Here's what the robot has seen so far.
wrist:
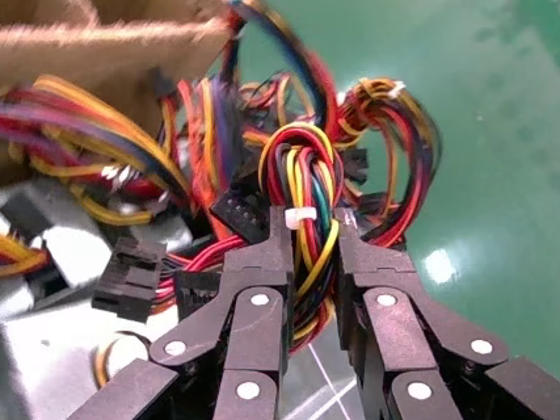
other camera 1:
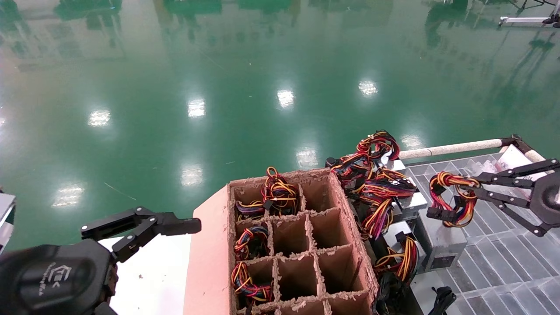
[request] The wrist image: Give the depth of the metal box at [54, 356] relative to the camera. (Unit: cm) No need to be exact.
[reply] Roughly 26 cm.
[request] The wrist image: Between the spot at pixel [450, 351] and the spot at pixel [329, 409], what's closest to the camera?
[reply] The spot at pixel [450, 351].
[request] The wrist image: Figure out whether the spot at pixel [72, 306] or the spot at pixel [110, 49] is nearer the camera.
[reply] The spot at pixel [72, 306].
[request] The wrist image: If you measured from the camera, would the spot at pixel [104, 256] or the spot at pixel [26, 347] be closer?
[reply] The spot at pixel [26, 347].
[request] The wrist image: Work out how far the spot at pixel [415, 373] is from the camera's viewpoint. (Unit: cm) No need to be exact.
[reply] Roughly 9 cm.
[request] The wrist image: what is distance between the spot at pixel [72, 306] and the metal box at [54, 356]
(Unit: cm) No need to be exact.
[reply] Roughly 3 cm.
